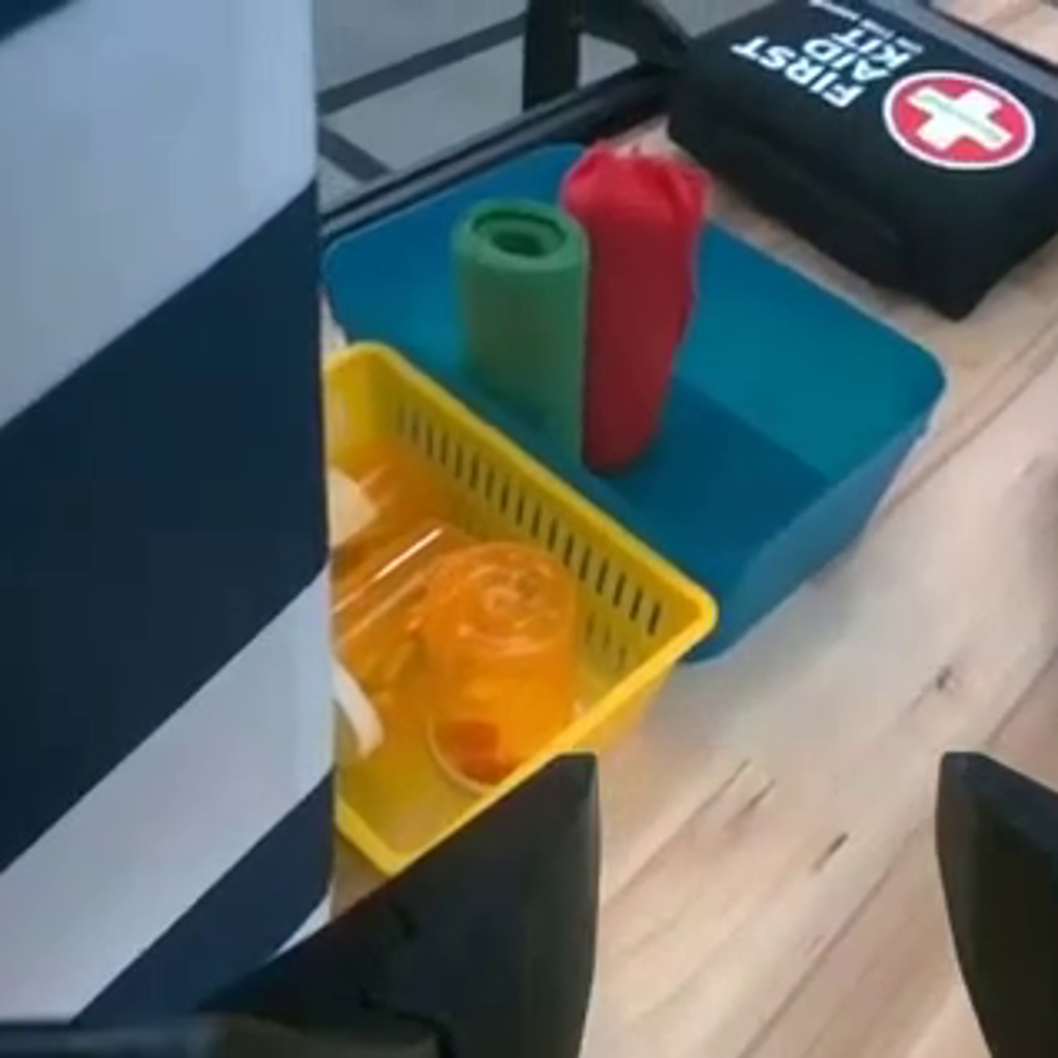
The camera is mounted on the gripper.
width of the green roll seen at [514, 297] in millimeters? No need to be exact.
37 mm
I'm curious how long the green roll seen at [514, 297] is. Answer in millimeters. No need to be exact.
64 mm
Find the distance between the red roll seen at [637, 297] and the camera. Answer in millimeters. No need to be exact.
343 mm
